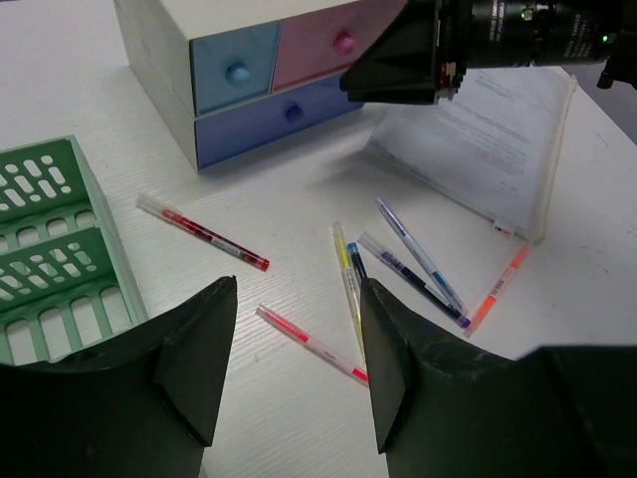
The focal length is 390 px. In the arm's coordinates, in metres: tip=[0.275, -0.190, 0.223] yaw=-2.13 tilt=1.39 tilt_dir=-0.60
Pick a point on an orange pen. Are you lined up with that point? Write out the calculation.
Orange pen: at (516, 263)
Where the gripper would land, going straight down: (248, 379)
Gap right in the image ~ 0.289 m
Gap up in the image ~ 0.135 m
Image right, in the arm's axes = (cos(yaw), sin(yaw)) = (cos(-2.13), sin(-2.13)) = (-0.531, -0.848)
Image up, in the arm's axes = (-sin(yaw), cos(yaw)) = (0.848, -0.531)
Move = gap right * image right + gap up * image up = 0.289 * (-0.531, -0.848) + 0.135 * (0.848, -0.531) = (-0.039, -0.317) m
Target = tip + move = (0.275, -0.190) + (-0.039, -0.317) = (0.236, -0.507) m
Distance to move = sqrt((-0.039)**2 + (-0.317)**2) = 0.319 m
Lined up (within 0.02 m)? 0.319 >= 0.02, so no
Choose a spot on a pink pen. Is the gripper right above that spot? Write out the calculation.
Pink pen: at (264, 313)
Where the gripper would land, going straight down: (248, 379)
Gap right in the image ~ 0.009 m
Gap up in the image ~ 0.057 m
Image right, in the arm's axes = (cos(yaw), sin(yaw)) = (cos(-2.13), sin(-2.13)) = (-0.531, -0.848)
Image up, in the arm's axes = (-sin(yaw), cos(yaw)) = (0.848, -0.531)
Move = gap right * image right + gap up * image up = 0.009 * (-0.531, -0.848) + 0.057 * (0.848, -0.531) = (0.044, -0.038) m
Target = tip + move = (0.275, -0.190) + (0.044, -0.038) = (0.319, -0.228) m
Distance to move = sqrt(0.044**2 + (-0.038)**2) = 0.058 m
Lined up (within 0.02 m)? 0.058 >= 0.02, so no
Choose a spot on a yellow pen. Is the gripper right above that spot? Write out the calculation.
Yellow pen: at (352, 293)
Where the gripper would land, going straight down: (248, 379)
Gap right in the image ~ 0.093 m
Gap up in the image ~ 0.082 m
Image right, in the arm's axes = (cos(yaw), sin(yaw)) = (cos(-2.13), sin(-2.13)) = (-0.531, -0.848)
Image up, in the arm's axes = (-sin(yaw), cos(yaw)) = (0.848, -0.531)
Move = gap right * image right + gap up * image up = 0.093 * (-0.531, -0.848) + 0.082 * (0.848, -0.531) = (0.020, -0.122) m
Target = tip + move = (0.275, -0.190) + (0.020, -0.122) = (0.295, -0.312) m
Distance to move = sqrt(0.020**2 + (-0.122)**2) = 0.124 m
Lined up (within 0.02 m)? 0.124 >= 0.02, so no
